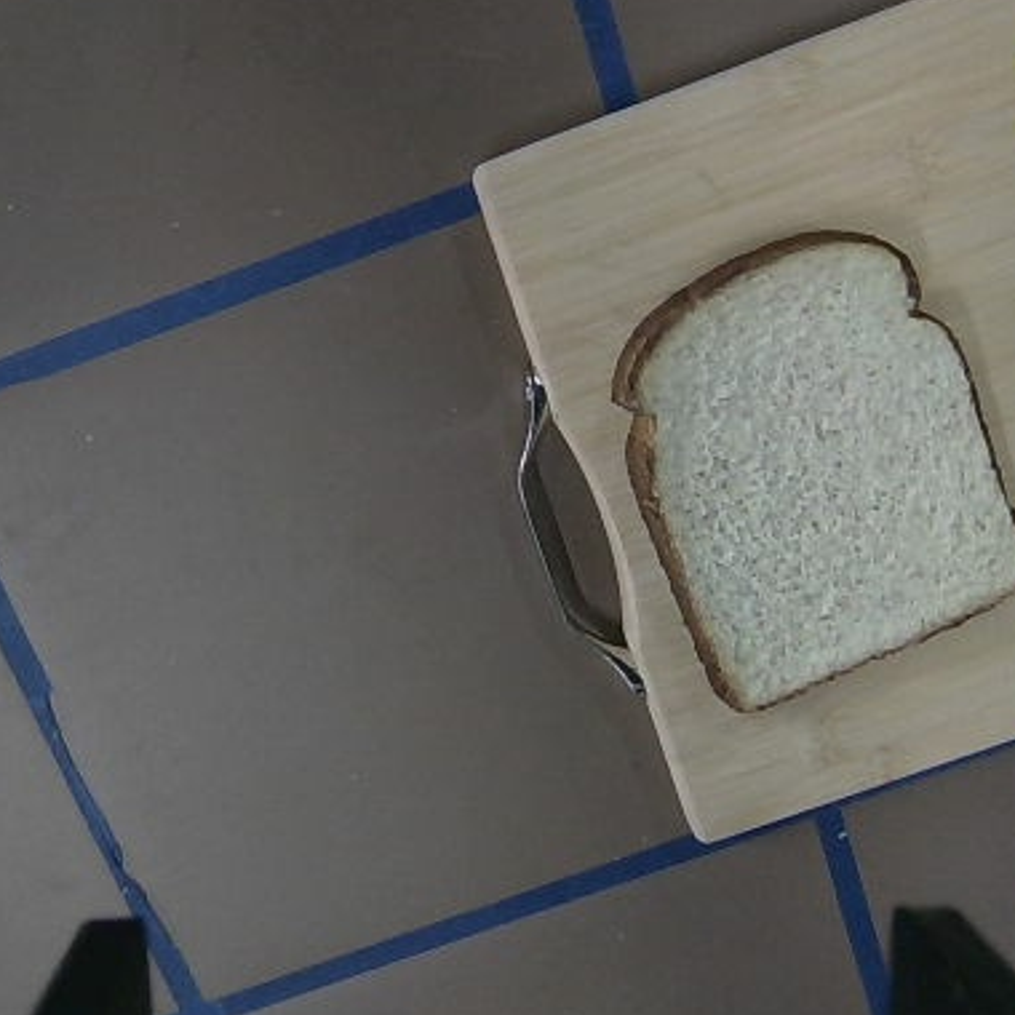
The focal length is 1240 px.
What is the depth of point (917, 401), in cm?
36.6
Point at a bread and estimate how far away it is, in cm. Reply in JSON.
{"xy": [832, 522], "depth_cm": 37.7}
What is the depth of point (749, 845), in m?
0.440
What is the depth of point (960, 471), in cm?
37.3
